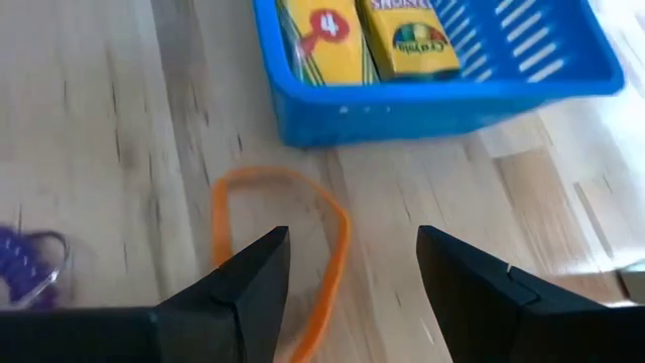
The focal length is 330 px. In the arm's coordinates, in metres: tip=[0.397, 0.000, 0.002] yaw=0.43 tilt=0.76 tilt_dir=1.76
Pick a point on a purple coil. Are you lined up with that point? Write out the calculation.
Purple coil: pixel (27, 273)
Going straight down, the gripper lands at: (351, 242)
Offset right in the image ~ -0.093 m
Offset up in the image ~ -0.015 m
Image right, in the arm's axes = (cos(yaw), sin(yaw)) = (cos(0.43), sin(0.43)) = (0.909, 0.417)
Image up, in the arm's axes = (-sin(yaw), cos(yaw)) = (-0.417, 0.909)
Move = offset right * image right + offset up * image up = -0.093 * (0.909, 0.417) + (-0.015) * (-0.417, 0.909) = (-0.078, -0.052) m
Target = tip + move = (0.397, 0.000) + (-0.078, -0.052) = (0.319, -0.052) m
Length of the move = sqrt((-0.078)**2 + (-0.052)**2) = 0.094 m
Lined up (within 0.02 m)? 0.094 >= 0.02, so no
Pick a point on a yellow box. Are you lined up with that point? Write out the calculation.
Yellow box: pixel (330, 56)
Going straight down, the gripper lands at: (351, 242)
Offset right in the image ~ -0.015 m
Offset up in the image ~ 0.059 m
Image right, in the arm's axes = (cos(yaw), sin(yaw)) = (cos(0.43), sin(0.43)) = (0.909, 0.417)
Image up, in the arm's axes = (-sin(yaw), cos(yaw)) = (-0.417, 0.909)
Move = offset right * image right + offset up * image up = -0.015 * (0.909, 0.417) + 0.059 * (-0.417, 0.909) = (-0.038, 0.047) m
Target = tip + move = (0.397, 0.000) + (-0.038, 0.047) = (0.359, 0.047) m
Length of the move = sqrt((-0.038)**2 + 0.047**2) = 0.060 m
Lined up (within 0.02 m)? 0.060 >= 0.02, so no
